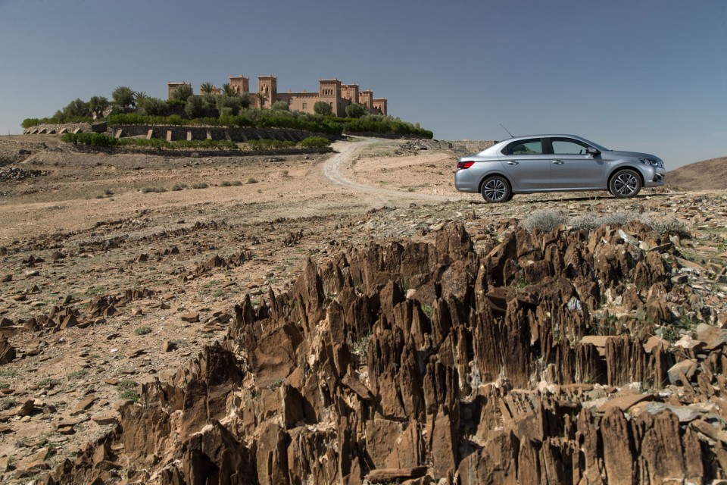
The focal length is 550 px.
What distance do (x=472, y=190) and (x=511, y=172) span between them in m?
0.92

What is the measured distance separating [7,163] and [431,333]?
34.6 m

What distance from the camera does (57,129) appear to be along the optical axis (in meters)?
44.4

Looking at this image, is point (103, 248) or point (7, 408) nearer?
point (7, 408)

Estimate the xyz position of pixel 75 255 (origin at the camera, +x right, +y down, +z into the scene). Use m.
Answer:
(-6.06, 0.28, 11.65)

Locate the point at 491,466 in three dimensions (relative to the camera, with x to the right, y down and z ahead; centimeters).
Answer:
(62, 108, 268)

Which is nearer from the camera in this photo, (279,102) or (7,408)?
(7,408)

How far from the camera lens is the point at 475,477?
2.71 meters

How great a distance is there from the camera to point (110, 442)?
3.78 m

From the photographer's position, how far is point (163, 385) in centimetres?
417

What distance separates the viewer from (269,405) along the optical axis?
3584 millimetres

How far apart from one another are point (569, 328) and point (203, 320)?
3.98 meters

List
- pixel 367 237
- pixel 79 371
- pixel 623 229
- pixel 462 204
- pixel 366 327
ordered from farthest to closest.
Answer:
pixel 462 204, pixel 367 237, pixel 623 229, pixel 79 371, pixel 366 327

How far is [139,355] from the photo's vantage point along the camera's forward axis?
17.8 feet

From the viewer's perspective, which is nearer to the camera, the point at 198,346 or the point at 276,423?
the point at 276,423

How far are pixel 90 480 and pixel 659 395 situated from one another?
3.43 meters

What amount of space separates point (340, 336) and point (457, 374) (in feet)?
3.39

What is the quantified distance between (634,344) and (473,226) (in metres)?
5.21

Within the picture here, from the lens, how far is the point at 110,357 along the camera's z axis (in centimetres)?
543

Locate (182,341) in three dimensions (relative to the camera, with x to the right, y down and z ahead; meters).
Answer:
(-1.84, 1.00, 5.63)

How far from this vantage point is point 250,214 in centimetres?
1700

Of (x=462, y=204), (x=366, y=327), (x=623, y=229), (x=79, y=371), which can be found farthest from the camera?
(x=462, y=204)

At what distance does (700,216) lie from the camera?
8148mm
